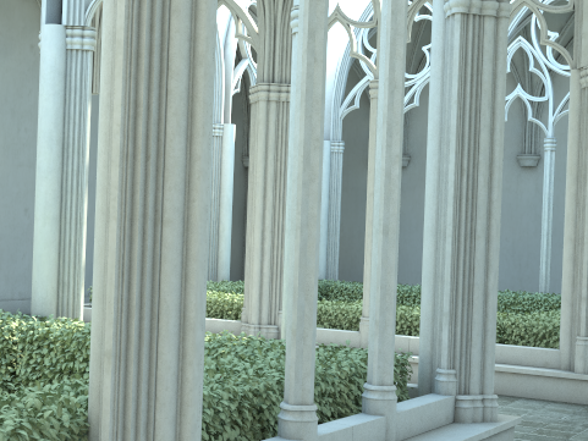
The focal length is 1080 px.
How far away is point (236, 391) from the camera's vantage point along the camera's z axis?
6981mm

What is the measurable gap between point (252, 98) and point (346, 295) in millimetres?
8498

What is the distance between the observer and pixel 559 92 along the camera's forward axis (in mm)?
26700

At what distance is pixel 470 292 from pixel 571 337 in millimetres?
4706

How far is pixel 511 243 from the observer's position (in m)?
27.1

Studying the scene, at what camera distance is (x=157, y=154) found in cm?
537

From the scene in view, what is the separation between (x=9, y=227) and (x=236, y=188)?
916cm

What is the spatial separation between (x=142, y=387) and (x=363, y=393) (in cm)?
315

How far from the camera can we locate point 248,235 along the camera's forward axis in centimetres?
1593

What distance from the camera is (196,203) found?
5399 mm

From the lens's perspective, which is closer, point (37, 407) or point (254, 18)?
point (37, 407)

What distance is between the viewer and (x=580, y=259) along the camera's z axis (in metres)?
13.5

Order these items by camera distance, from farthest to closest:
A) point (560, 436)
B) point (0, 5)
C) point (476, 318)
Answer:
point (0, 5), point (560, 436), point (476, 318)

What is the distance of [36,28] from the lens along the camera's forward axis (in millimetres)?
22956

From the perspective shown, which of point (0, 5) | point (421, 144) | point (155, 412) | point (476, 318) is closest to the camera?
point (155, 412)

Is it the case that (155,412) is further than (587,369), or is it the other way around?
(587,369)

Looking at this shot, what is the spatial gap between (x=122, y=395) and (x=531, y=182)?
22719mm

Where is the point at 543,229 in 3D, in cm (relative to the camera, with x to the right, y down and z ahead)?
(504, 18, 2254)

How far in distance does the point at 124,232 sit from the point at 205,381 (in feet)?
6.43

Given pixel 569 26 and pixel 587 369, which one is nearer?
pixel 587 369

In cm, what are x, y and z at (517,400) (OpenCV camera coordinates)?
(269, 218, 1336)

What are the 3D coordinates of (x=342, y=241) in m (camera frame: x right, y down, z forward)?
(1.29, 0.56, 29.29)

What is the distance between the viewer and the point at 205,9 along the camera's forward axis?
5.41 metres
